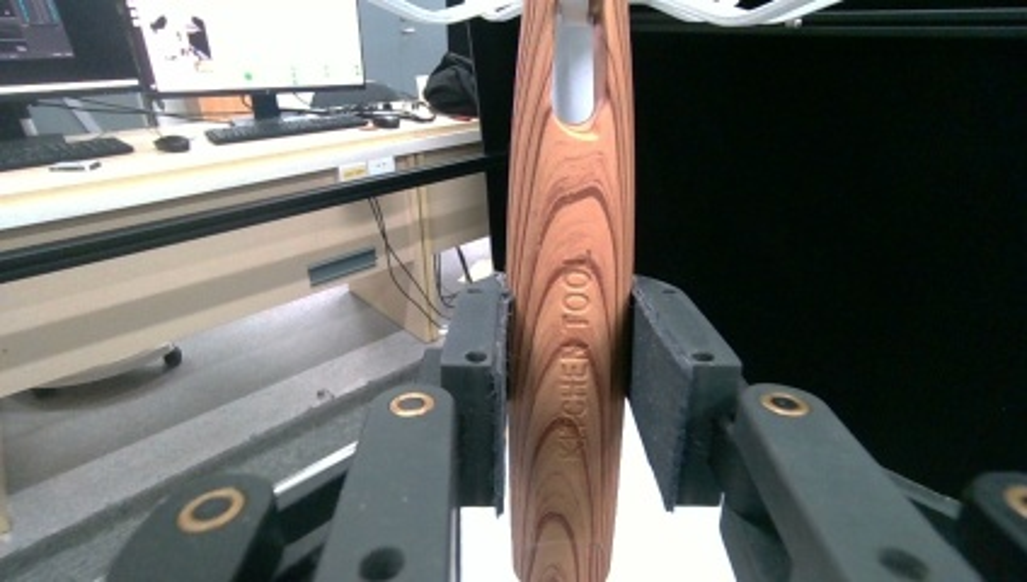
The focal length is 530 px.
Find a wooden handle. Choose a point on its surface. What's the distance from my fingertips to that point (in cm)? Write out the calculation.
Where the fingertips would meet: at (558, 326), depth ≈ 11.4 cm
Wooden handle: at (572, 158), depth ≈ 9.3 cm
Forward = object depth - fingertip depth = 9.3 - 11.4 = -2.1 cm
Right of the fingertips ≈ 0.1 cm
Down from the fingertips ≈ -3.1 cm
Total distance = sqrt(forward^2 + right^2 + down^2) = sqrt((-2.1)^2 + 0.1^2 + (-3.1)^2) = 3.7 cm
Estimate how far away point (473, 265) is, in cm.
202.2
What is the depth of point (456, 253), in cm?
188.0
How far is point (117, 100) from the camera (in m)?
1.515
